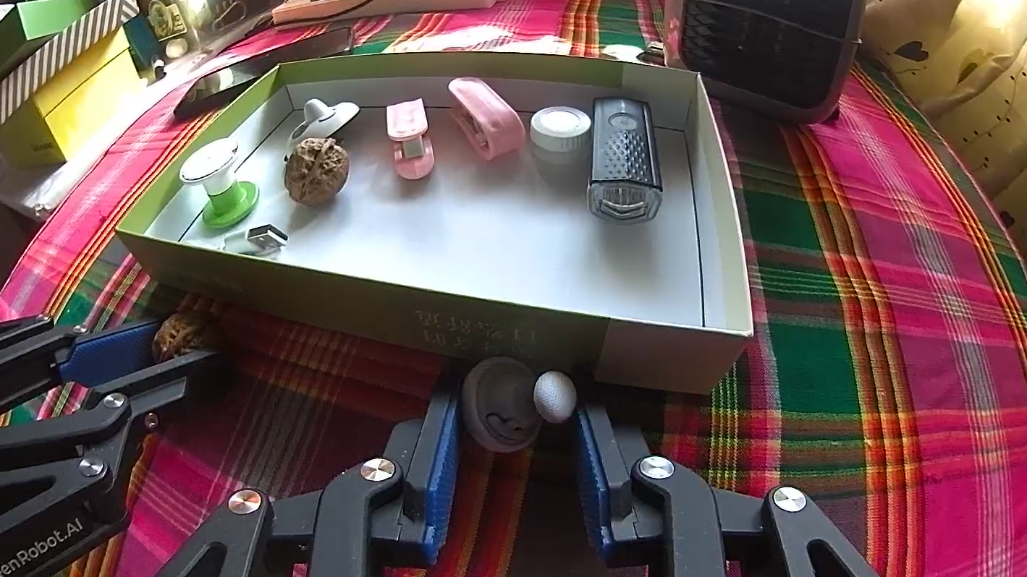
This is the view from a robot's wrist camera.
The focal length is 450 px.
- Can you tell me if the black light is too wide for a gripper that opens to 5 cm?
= no
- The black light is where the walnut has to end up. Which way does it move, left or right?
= right
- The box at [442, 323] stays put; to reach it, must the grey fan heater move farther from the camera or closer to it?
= closer
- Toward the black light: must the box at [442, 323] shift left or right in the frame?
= right
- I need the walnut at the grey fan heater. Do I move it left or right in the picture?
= right
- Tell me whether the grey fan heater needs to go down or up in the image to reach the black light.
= down
